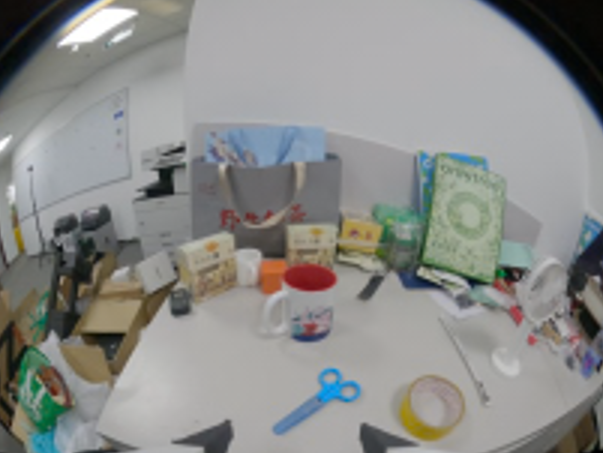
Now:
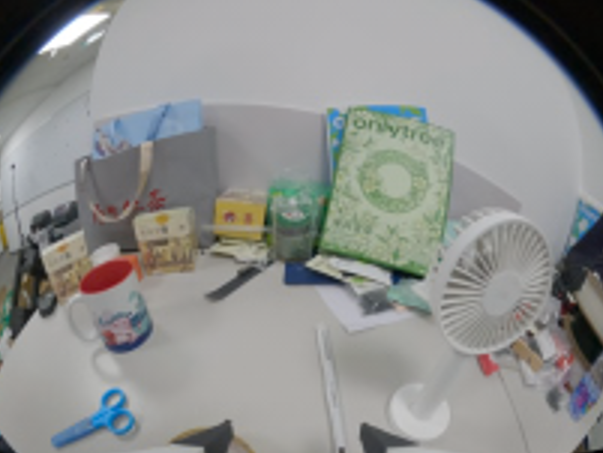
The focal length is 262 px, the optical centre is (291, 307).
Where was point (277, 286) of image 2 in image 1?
[399, 289]
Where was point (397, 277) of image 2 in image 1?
[472, 283]
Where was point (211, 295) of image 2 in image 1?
[360, 296]
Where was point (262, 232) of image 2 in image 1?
[377, 247]
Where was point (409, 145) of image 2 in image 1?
[478, 188]
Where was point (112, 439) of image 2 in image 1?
[345, 406]
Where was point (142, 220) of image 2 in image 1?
[297, 230]
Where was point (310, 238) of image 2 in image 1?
[415, 254]
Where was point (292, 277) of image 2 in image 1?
[408, 283]
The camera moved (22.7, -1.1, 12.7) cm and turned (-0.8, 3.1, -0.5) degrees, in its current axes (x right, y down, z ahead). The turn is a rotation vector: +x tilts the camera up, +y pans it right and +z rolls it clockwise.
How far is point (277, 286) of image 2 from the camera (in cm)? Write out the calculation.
In image 1: (399, 289)
Lens distortion: too large to triangulate
Estimated depth ≈ 40.9 cm
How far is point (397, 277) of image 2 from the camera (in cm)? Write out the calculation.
In image 1: (472, 283)
Lens distortion: too large to triangulate
Estimated depth ≈ 42.2 cm
